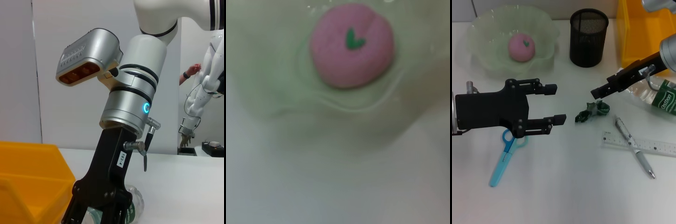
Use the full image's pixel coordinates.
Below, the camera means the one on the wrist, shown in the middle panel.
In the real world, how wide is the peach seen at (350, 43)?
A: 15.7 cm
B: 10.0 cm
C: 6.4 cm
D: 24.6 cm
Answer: C: 6.4 cm
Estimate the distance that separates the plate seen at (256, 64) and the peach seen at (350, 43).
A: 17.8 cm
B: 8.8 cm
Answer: B: 8.8 cm
